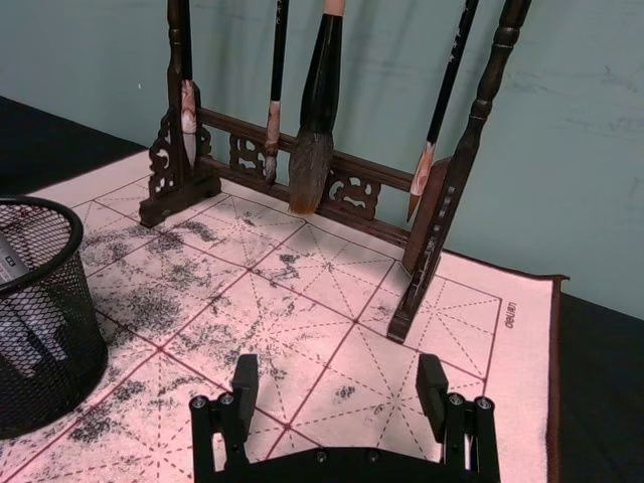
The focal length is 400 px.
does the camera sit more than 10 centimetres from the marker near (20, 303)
Yes
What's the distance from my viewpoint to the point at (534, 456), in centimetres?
Around 23 centimetres.
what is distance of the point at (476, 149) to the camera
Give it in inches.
Estimated at 10 inches.
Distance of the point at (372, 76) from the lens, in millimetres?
The depth is 369 millimetres.
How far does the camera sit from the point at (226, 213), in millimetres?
Around 411 millimetres.
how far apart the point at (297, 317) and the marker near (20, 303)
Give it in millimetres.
Roughly 175 millimetres.
